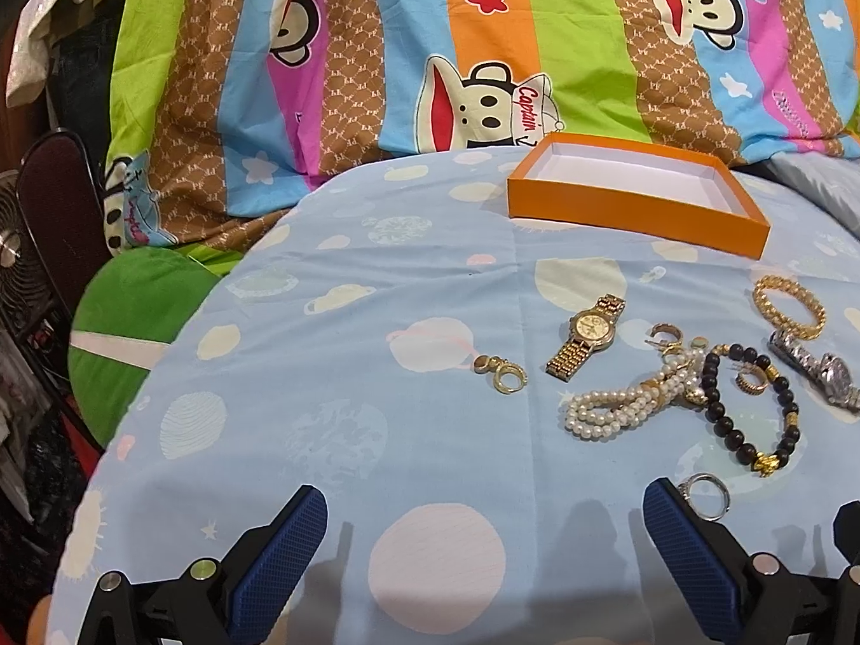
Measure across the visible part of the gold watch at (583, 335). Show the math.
Real size ≈ 2.0 cm
Endpoints: (570, 328), (605, 347)
Apparent size = √((605 - 570)² + (347 - 328)²) = 40 px
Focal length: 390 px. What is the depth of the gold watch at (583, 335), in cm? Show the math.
Distance = focal length · real size / apparent size = 390 · 2.0 / 40 = 19.5 cm
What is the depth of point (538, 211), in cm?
28.5
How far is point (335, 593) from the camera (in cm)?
11.4
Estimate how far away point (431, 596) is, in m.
0.113
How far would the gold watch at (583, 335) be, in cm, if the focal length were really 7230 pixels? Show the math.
Distance = focal length · real size / apparent size = 7230 · 2.0 / 40 = 361.5 cm
